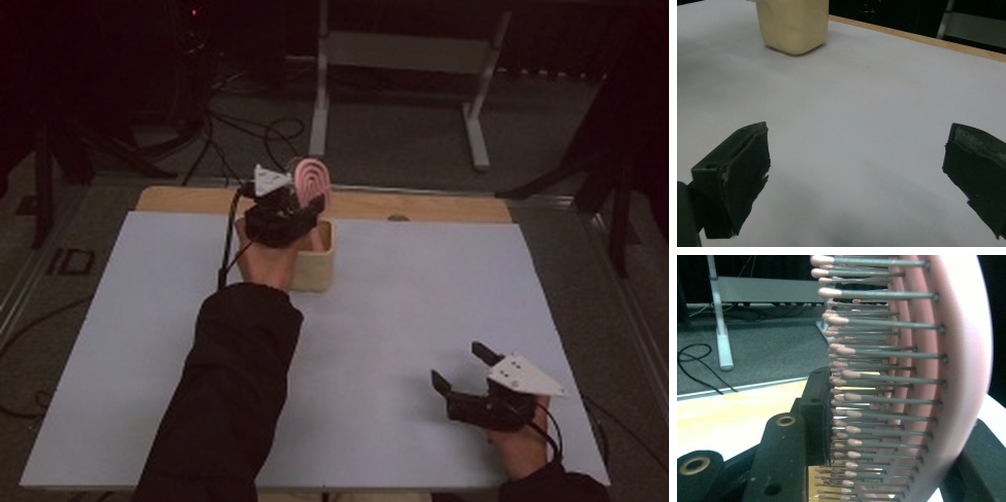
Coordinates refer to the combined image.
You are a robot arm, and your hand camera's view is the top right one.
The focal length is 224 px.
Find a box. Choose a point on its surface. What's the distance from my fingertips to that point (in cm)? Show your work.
Where the fingertips would meet: at (851, 136), depth ≈ 11.2 cm
Box: at (793, 26), depth ≈ 29.3 cm
Ahead = object depth - fingertip depth = 29.3 - 11.2 = 18.1 cm
Right of the fingertips ≈ -6.2 cm
Down from the fingertips ≈ -13.4 cm
Distance = √(ahead² + right² + down²) = √(18.1² + (-6.2)² + (-13.4)²) = 23.4 cm
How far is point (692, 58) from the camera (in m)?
0.31
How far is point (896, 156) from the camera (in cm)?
18.9
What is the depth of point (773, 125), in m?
0.21
